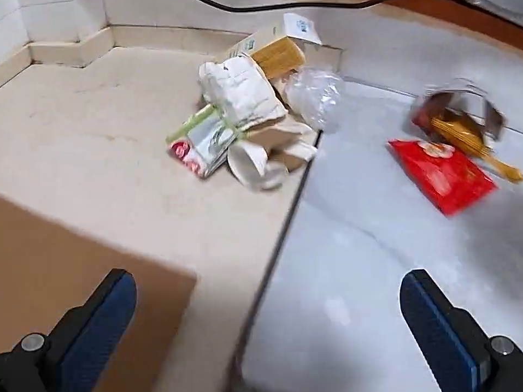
**Should a person facing the camera turn right to look at the red snack bag at <449, 178>?
A: yes B: no**
B

**Tapping the red snack bag at <449, 178> on its left edge sends it which way, toward the centre or away from the centre of the image?
A: toward the centre B: away from the centre**
B

